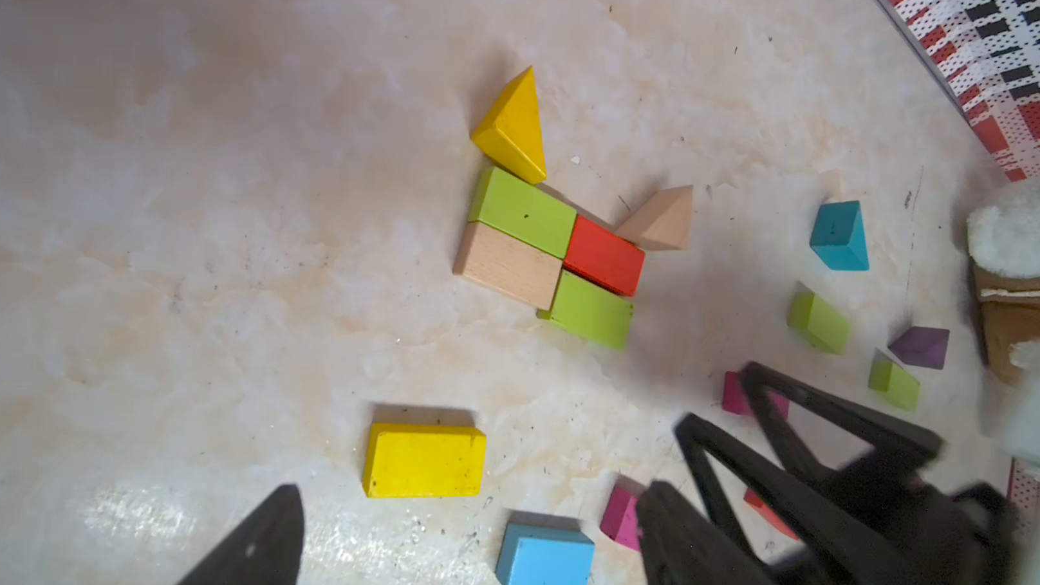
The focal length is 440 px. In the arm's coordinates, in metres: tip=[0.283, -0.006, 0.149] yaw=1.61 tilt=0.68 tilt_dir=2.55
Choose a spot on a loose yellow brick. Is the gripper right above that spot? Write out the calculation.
Loose yellow brick: at (424, 459)
Where the gripper would land: (353, 386)
Gap right in the picture ~ 0.033 m
Gap up in the picture ~ -0.034 m
Picture right, in the arm's axes = (cos(yaw), sin(yaw)) = (cos(1.61), sin(1.61)) = (-0.039, 0.999)
Picture up, in the arm's axes = (-sin(yaw), cos(yaw)) = (-0.999, -0.039)
Move = gap right * picture right + gap up * picture up = 0.033 * (-0.039, 0.999) + (-0.034) * (-0.999, -0.039) = (0.033, 0.034) m
Goal = tip + move = (0.283, -0.006) + (0.033, 0.034) = (0.316, 0.028) m
Length of the move = sqrt(0.033**2 + 0.034**2) = 0.047 m
Lined up (within 0.02 m)? 0.047 >= 0.02, so no
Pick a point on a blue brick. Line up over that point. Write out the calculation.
Blue brick: at (545, 557)
Where the gripper would land: (353, 386)
Gap right in the picture ~ 0.107 m
Gap up in the picture ~ -0.098 m
Picture right, in the arm's axes = (cos(yaw), sin(yaw)) = (cos(1.61), sin(1.61)) = (-0.039, 0.999)
Picture up, in the arm's axes = (-sin(yaw), cos(yaw)) = (-0.999, -0.039)
Move = gap right * picture right + gap up * picture up = 0.107 * (-0.039, 0.999) + (-0.098) * (-0.999, -0.039) = (0.094, 0.111) m
Goal = tip + move = (0.283, -0.006) + (0.094, 0.111) = (0.377, 0.105) m
Length of the move = sqrt(0.094**2 + 0.111**2) = 0.145 m
Already lined up (within 0.02 m)? 0.145 >= 0.02, so no
